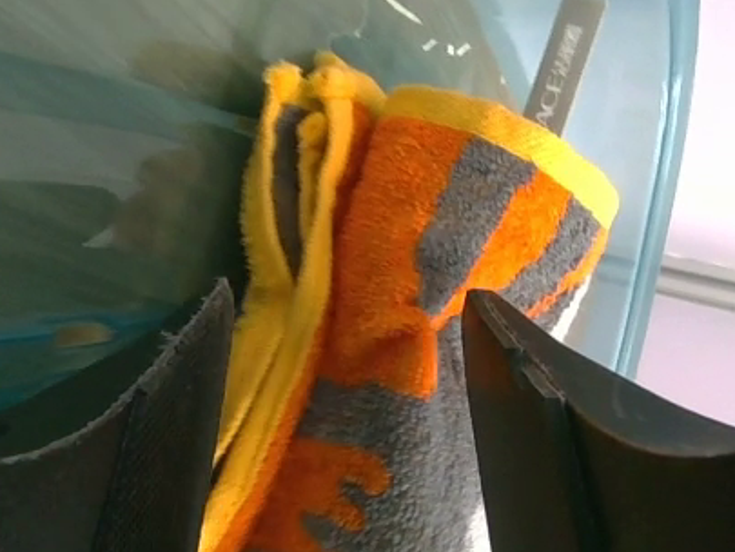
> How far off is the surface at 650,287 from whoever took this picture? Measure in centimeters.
27.0 cm
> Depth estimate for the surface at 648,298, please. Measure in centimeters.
27.0 cm
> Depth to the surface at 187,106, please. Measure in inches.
5.5 in
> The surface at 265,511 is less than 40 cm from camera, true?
Yes
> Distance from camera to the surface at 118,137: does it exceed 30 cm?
No
